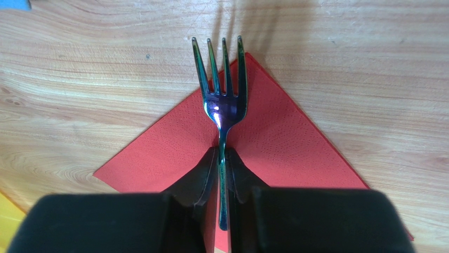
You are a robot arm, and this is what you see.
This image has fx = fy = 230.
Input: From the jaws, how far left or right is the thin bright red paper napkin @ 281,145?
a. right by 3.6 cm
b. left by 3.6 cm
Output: a
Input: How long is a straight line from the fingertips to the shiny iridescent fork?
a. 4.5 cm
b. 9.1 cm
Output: a
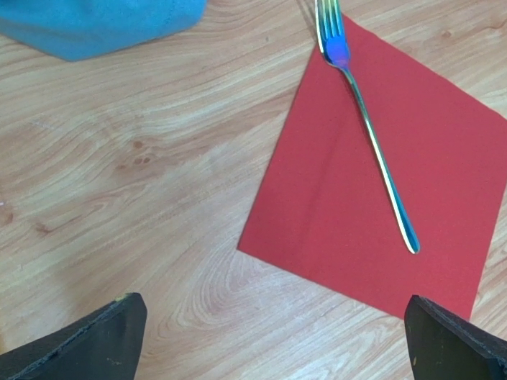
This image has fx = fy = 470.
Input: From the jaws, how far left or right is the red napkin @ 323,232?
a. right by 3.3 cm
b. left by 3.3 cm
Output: a
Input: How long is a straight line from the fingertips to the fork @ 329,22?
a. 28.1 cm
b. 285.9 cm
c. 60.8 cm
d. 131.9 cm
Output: a
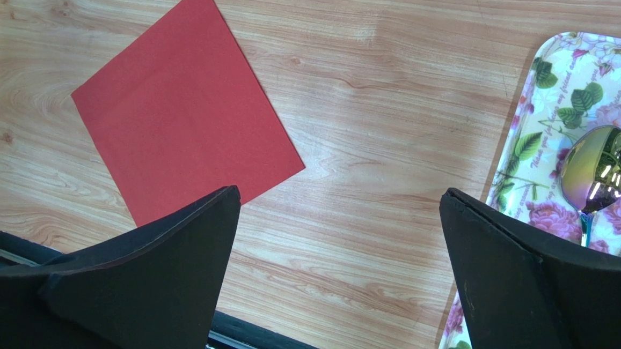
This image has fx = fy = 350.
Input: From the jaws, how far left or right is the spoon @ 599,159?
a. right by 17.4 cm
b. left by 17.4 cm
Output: a
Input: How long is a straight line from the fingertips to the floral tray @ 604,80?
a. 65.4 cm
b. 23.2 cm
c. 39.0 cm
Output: b
